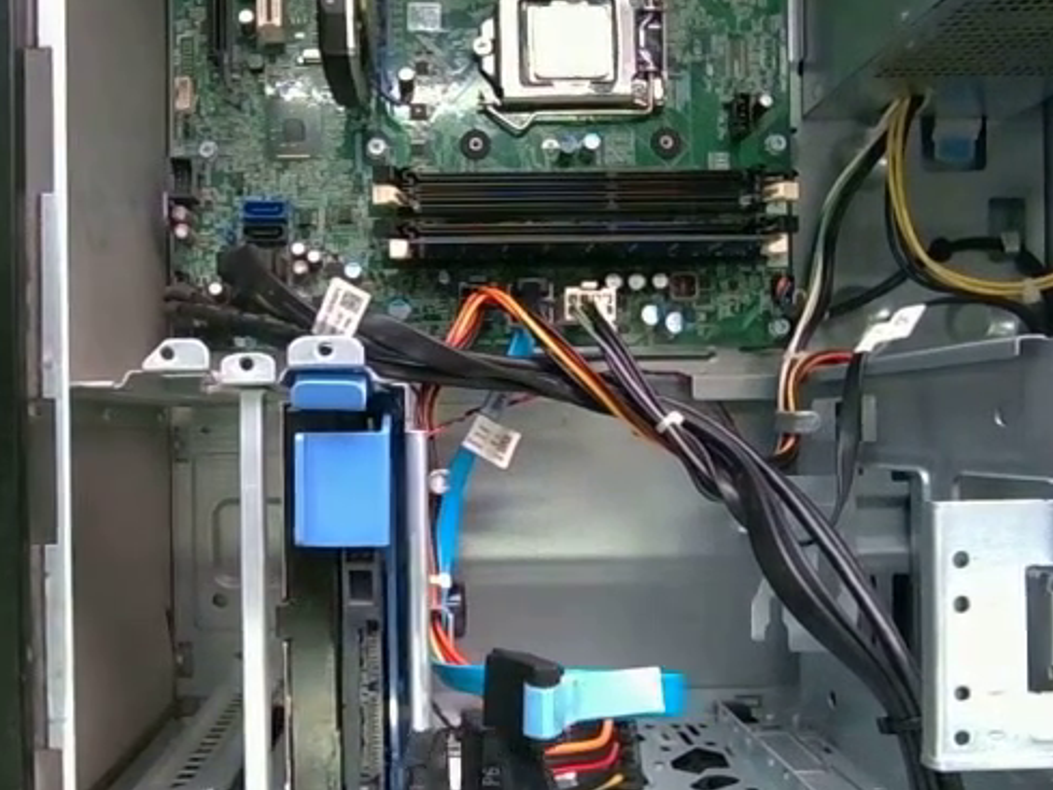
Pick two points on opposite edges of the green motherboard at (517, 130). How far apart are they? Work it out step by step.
Real size: about 24.3 cm
Endpoints: (173, 130), (791, 130)
Size in the image = 791 - 173 = 618 px
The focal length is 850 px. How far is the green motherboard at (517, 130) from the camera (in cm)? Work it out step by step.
Depth = focal length * real size / size in the image = 850 * 24.3 / 618 = 33.4 cm
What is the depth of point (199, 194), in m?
0.33
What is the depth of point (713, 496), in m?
0.28
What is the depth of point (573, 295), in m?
0.31
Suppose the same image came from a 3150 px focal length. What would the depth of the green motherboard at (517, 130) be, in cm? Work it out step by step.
Depth = focal length * real size / size in the image = 3150 * 24.3 / 618 = 123.9 cm
